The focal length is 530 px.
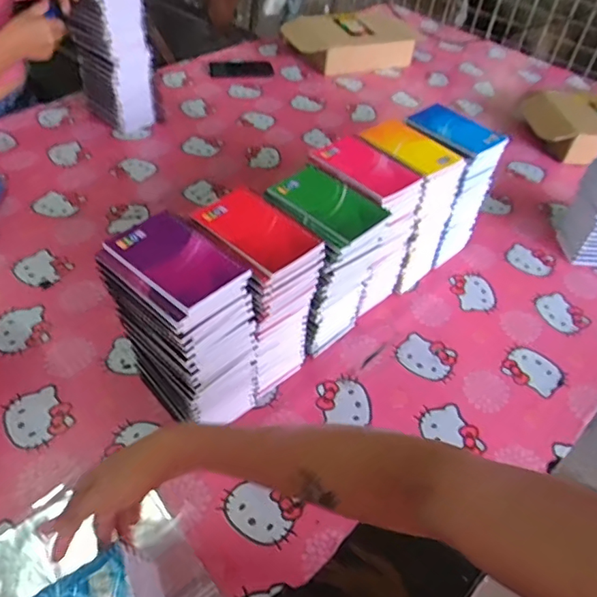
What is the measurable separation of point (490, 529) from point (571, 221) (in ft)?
2.741

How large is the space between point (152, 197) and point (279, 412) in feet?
1.810

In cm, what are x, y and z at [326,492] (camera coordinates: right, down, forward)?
(2.3, 15.6, 42.4)

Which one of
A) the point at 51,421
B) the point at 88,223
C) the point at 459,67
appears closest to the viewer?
the point at 51,421

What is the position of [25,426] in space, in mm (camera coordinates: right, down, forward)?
(-338, 158, 653)

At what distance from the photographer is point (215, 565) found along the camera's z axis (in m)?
0.560

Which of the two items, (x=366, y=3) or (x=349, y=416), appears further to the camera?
(x=366, y=3)

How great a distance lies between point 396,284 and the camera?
2.801ft

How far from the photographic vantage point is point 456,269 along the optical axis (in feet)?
3.055

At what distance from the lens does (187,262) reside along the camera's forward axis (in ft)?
1.731

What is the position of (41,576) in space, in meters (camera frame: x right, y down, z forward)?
(-0.262, 0.284, 0.537)

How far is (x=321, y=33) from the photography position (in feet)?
4.661

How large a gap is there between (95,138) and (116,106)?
0.084 metres

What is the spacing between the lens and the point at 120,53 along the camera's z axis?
1.036 meters

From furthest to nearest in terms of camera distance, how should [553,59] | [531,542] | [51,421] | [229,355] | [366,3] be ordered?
[366,3]
[553,59]
[51,421]
[229,355]
[531,542]

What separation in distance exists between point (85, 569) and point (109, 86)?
0.944m

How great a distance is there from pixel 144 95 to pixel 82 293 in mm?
525

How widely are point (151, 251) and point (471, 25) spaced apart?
1.806 meters

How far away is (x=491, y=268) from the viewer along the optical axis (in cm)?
94.9

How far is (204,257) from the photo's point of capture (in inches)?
21.11

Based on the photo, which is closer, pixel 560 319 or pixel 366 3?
pixel 560 319

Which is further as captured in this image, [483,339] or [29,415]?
[483,339]

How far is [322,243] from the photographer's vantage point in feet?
1.929
